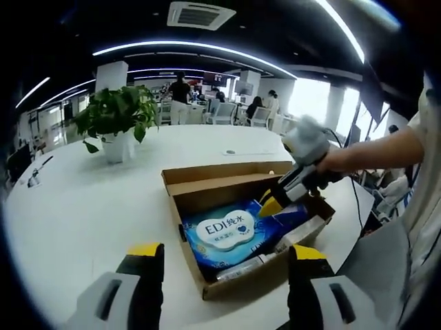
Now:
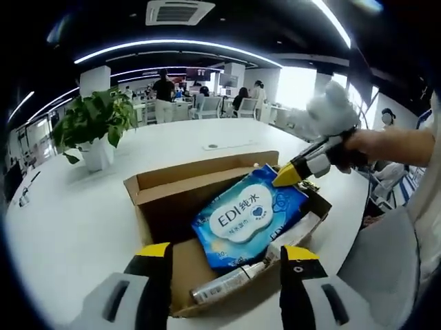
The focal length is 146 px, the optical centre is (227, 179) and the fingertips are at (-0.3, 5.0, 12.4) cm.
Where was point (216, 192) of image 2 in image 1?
[238, 192]
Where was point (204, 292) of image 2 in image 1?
[226, 274]
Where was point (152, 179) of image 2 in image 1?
[177, 176]
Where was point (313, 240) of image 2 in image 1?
[317, 240]
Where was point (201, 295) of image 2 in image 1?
[223, 277]
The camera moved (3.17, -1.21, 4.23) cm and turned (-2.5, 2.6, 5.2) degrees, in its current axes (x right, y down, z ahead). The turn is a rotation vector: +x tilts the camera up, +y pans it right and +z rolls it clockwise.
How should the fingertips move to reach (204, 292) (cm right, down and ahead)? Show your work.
Same point in image 1: (226, 274)
Lens distortion: too large to triangulate
Depth by eye ≈ 14.1 cm
Right of the camera ≈ -2.9 cm
Down from the camera ≈ 14.3 cm
From the fingertips = (right, down, depth) − fingertips = (-2.9, 14.3, 14.1) − (-0.3, 5.0, 12.4) = (-2.6, 9.3, 1.7) cm
Would the fingertips close on that exact spot? no
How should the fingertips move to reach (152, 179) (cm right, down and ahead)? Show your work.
Same point in image 1: (177, 176)
Lens distortion: too large to triangulate
Depth by eye ≈ 31.9 cm
Right of the camera ≈ -18.1 cm
Down from the camera ≈ 0.0 cm
From the fingertips = (right, down, depth) − fingertips = (-18.1, 0.0, 31.9) − (-0.3, 5.0, 12.4) = (-17.8, -5.0, 19.5) cm
Would the fingertips close on that exact spot? no
